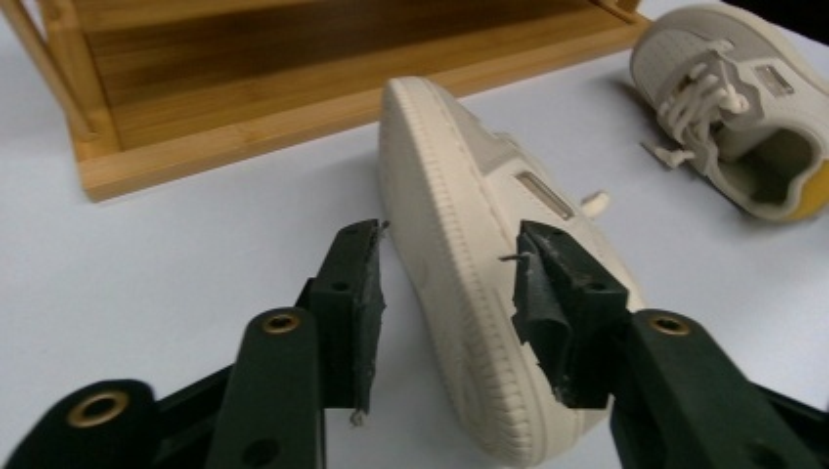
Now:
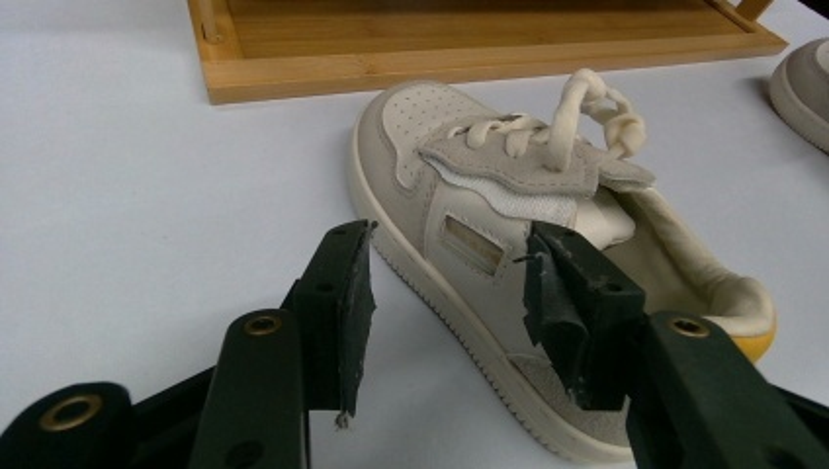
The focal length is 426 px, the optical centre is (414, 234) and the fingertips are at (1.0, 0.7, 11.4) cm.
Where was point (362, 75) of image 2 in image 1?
[242, 144]
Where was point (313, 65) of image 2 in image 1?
[192, 144]
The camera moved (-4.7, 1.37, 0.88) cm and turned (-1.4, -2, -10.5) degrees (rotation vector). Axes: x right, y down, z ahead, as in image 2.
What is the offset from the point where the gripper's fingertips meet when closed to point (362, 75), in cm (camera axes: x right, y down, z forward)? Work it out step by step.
Same point in image 1: (242, 144)
Lens distortion: small
Without the rotation = (242, 144) rotated by (1.4, 2, 10.5) degrees = (278, 106)
Disparity in x = 278 − 362 = -84 px
Pixels from centre = 278 − 414 = -136 px
Depth = (focal length × move right − pixels from centre × move ahead) ÷ disparity = (426 × (-4.7) − (-136) × 0.88) ÷ (-84) = (-2002.2 − (-119.68)) ÷ (-84) = -1882.52 ÷ (-84) = 22.4 cm
Right of the camera = (x − centre x) × depth ÷ focal length = (362 − 414) × 22.4 ÷ 426 = -2.7 cm
Down from the camera = (y − centre y) × depth ÷ focal length = (75 − 234) × 22.4 ÷ 426 = -8.4 cm
Offset = (right, down, depth) − fingertips = (-2.7, -8.4, 22.4) − (1.0, 0.7, 11.4) = (-3.7, -9.1, 11.0) cm
Is that point where the fingertips would close? no
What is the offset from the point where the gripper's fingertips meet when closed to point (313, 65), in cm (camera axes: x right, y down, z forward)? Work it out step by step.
Same point in image 1: (192, 144)
Lens distortion: small
Without the rotation = (192, 144) rotated by (1.4, 2, 10.5) degrees = (230, 97)
Disparity in x = 230 − 313 = -83 px
Pixels from centre = 230 − 414 = -184 px
Depth = (focal length × move right − pixels from centre × move ahead) ÷ disparity = (426 × (-4.7) − (-184) × 0.88) ÷ (-83) = (-2002.2 − (-161.92)) ÷ (-83) = -1840.28 ÷ (-83) = 22.2 cm
Right of the camera = (x − centre x) × depth ÷ focal length = (313 − 414) × 22.2 ÷ 426 = -5.3 cm
Down from the camera = (y − centre y) × depth ÷ focal length = (65 − 234) × 22.2 ÷ 426 = -8.8 cm
Offset = (right, down, depth) − fingertips = (-5.3, -8.8, 22.2) − (1.0, 0.7, 11.4) = (-6.3, -9.5, 10.8) cm
Is that point where the fingertips would close? no
